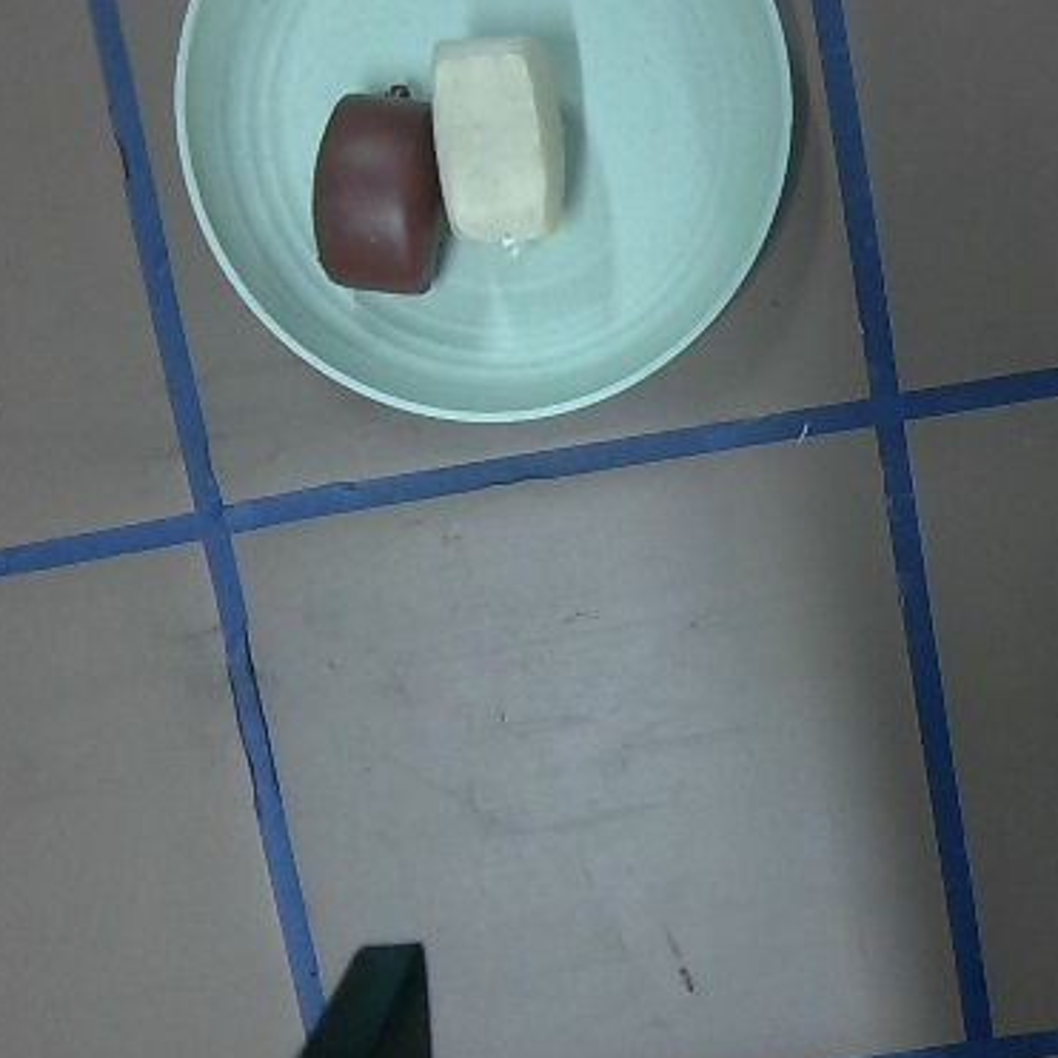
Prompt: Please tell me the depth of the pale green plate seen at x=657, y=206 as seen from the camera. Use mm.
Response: 449 millimetres

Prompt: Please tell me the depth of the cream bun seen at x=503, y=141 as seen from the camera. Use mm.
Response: 406 millimetres

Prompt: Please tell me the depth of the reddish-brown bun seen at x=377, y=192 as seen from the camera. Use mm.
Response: 412 millimetres

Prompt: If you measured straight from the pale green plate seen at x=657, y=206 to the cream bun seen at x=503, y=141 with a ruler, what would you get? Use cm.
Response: 6.3 centimetres

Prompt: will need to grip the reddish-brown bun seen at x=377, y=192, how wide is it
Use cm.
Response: 3.8 centimetres

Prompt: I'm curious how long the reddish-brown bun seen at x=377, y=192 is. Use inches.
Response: 2.4 inches

